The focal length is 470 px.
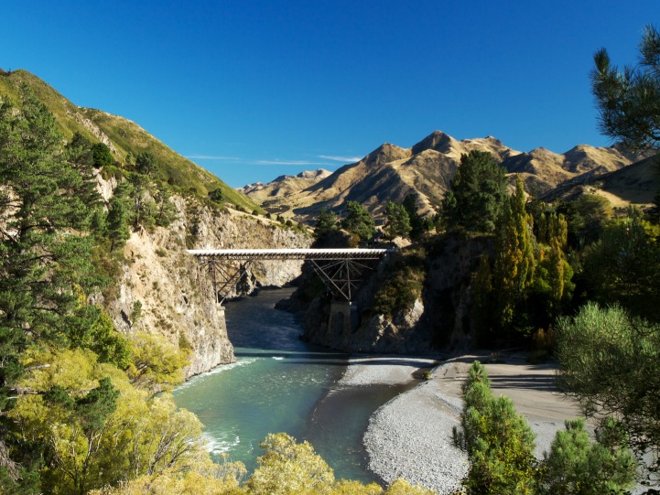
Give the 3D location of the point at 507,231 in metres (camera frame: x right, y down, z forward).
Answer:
(17.88, -1.73, 48.93)

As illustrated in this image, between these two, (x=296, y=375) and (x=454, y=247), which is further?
(x=454, y=247)

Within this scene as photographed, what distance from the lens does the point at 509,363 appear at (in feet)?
143

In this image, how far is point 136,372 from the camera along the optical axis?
30306 mm

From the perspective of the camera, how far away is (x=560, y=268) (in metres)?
46.3

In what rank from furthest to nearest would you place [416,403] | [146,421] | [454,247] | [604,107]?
[454,247], [416,403], [146,421], [604,107]

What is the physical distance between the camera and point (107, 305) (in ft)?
119

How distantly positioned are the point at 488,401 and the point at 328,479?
6.51 m

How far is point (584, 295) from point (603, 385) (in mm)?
42905

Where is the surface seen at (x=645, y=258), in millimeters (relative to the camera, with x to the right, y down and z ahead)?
(5073, 166, 7932)

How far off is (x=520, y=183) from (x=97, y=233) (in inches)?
1564

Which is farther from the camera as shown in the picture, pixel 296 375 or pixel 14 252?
pixel 296 375

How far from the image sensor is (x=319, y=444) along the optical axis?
1151 inches

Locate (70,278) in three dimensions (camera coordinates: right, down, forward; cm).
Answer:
(-1116, 133, 1969)

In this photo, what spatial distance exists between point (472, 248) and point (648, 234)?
48144mm

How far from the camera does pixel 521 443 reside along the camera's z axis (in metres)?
12.6

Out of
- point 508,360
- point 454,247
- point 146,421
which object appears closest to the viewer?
point 146,421

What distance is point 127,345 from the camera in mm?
30092

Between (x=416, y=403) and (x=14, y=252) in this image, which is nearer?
(x=14, y=252)

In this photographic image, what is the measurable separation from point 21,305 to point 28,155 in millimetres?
5878

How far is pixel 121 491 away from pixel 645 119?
18042 mm

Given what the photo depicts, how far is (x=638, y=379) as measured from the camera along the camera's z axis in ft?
23.0

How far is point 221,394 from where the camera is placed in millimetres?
37833
